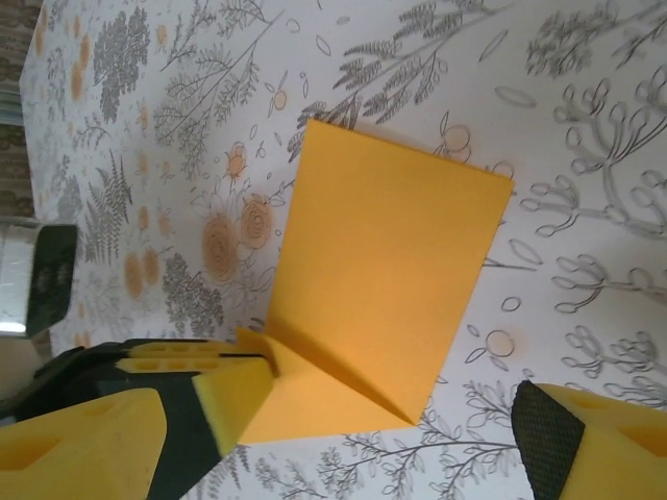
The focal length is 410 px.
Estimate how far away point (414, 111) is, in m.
0.148
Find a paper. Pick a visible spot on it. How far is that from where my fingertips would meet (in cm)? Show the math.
Where the fingertips would meet: at (341, 404), depth ≈ 9.3 cm
Paper: at (392, 223), depth ≈ 15.5 cm
Ahead = object depth − fingertip depth = 15.5 − 9.3 = 6.2 cm
Right of the fingertips ≈ 2.0 cm
Down from the fingertips ≈ -4.6 cm
Straight-line distance = √(ahead² + right² + down²) = √(6.2² + 2.0² + (-4.6)²) = 8.0 cm
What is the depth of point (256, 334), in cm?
20.3
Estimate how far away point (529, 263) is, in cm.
12.4
